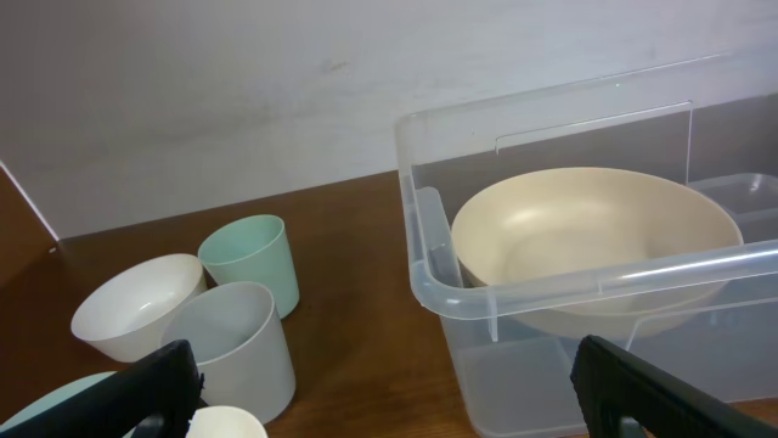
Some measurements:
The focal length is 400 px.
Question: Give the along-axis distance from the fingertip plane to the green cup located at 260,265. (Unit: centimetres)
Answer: Around 20.5 centimetres

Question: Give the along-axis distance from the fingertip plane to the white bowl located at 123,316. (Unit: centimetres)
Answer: Around 24.1 centimetres

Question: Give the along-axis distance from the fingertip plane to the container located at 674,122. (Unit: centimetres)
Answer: Around 32.2 centimetres

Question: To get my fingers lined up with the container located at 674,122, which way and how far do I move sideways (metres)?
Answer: 0.282 metres right

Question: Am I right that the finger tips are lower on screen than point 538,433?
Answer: No

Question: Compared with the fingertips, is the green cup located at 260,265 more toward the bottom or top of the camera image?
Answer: Top

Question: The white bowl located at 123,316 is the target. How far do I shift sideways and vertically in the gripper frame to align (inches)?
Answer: 10.7 inches left / 7.5 inches down

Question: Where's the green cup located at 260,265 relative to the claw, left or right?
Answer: Left

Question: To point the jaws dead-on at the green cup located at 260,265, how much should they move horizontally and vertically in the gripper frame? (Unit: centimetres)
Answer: 10.7 centimetres left / 10.6 centimetres down

